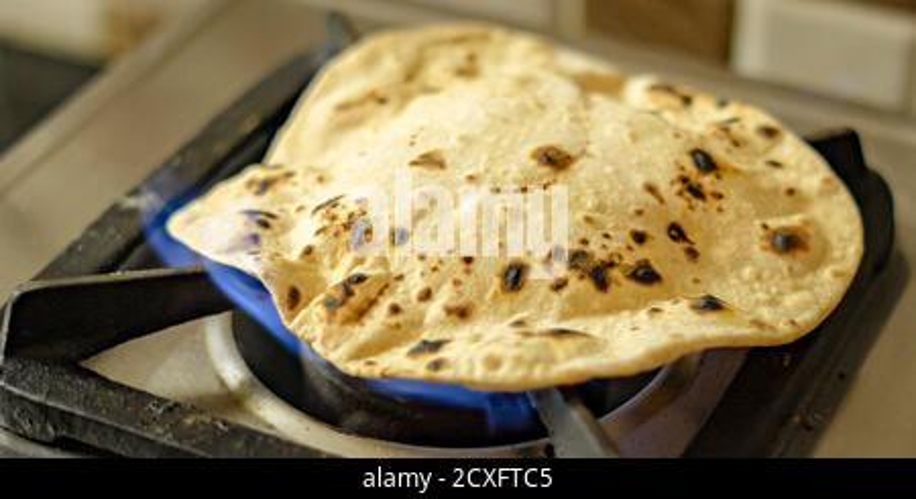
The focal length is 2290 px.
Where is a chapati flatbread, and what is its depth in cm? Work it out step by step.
Position in the image: (530, 123)
Edges: (176, 214), (860, 233)
Size in the image = sqrt((860 - 176)^2 + (233 - 214)^2) = 684 px
Actual size: about 18.5 cm
Distance = focal length * actual size / size in the image = 2290 * 18.5 / 684 = 61.9 cm
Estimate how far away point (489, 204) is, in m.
0.612
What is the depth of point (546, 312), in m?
0.586
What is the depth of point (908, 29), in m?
0.736
